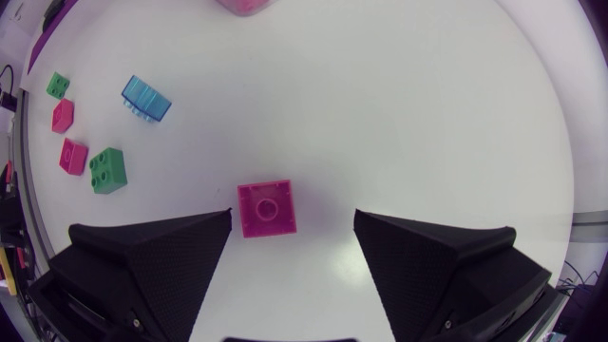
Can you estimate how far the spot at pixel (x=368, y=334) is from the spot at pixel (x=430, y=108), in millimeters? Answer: Close to 201 mm.
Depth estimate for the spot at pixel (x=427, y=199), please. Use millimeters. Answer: 146 mm from the camera.
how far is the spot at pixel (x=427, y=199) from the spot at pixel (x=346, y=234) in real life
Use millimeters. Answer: They're about 72 mm apart.
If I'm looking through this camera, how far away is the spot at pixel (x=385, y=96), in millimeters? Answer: I'd say 158 mm.
